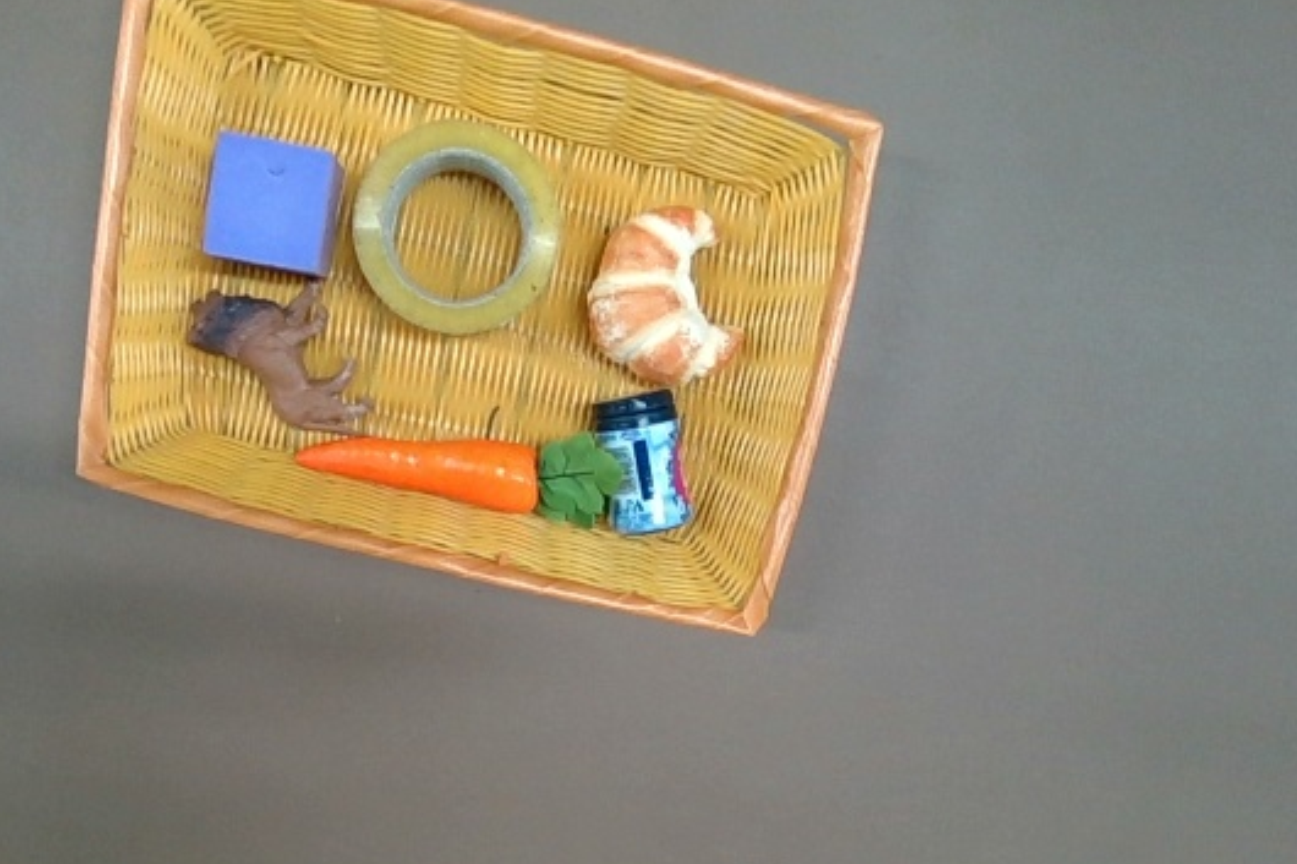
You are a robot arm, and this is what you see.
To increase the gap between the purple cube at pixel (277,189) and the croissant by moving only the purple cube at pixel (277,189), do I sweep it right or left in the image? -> left
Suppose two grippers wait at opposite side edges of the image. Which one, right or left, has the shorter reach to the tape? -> left
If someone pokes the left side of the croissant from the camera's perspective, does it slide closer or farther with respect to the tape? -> farther
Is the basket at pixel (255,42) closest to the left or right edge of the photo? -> left
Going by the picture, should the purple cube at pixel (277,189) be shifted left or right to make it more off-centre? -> left
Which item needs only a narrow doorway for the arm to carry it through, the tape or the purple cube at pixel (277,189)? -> the purple cube
